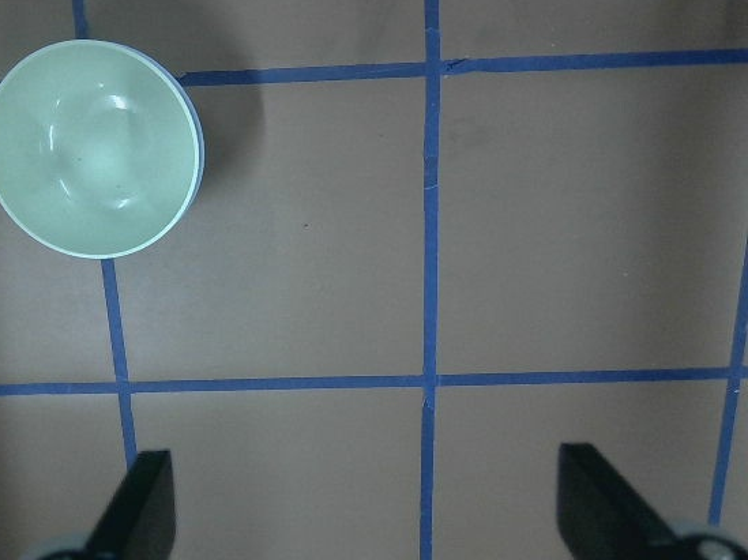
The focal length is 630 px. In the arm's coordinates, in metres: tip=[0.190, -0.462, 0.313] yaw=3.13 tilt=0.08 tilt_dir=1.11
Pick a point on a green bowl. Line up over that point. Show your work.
Green bowl: pixel (91, 141)
Where the gripper would land: (345, 232)
Offset right in the picture ~ -0.180 m
Offset up in the picture ~ 0.074 m
Picture right, in the arm's axes = (cos(yaw), sin(yaw)) = (cos(3.13), sin(3.13)) = (-1.000, 0.012)
Picture up, in the arm's axes = (-sin(yaw), cos(yaw)) = (-0.012, -1.000)
Move = offset right * picture right + offset up * picture up = -0.180 * (-1.000, 0.012) + 0.074 * (-0.012, -1.000) = (0.179, -0.076) m
Goal = tip + move = (0.190, -0.462) + (0.179, -0.076) = (0.369, -0.538) m
Distance to move = sqrt(0.179**2 + (-0.076)**2) = 0.194 m
Lined up to begin with (within 0.02 m)? 0.194 >= 0.02, so no
